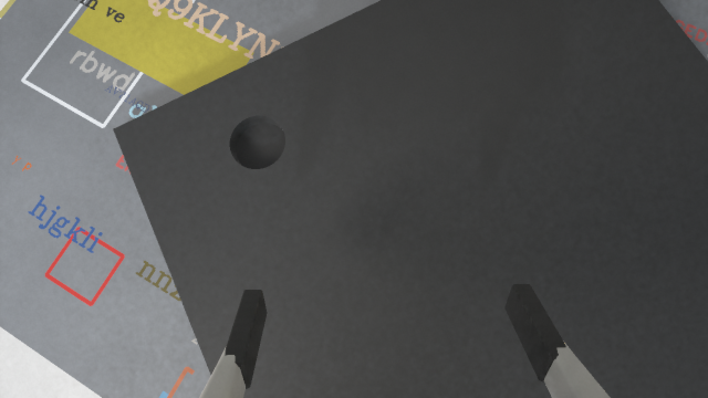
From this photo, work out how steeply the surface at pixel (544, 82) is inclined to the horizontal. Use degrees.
0°

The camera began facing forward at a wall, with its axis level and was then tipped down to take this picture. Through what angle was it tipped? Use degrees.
79°

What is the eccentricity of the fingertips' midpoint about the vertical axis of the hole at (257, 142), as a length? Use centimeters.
7 cm

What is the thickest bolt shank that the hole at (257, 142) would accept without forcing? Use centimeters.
2 cm

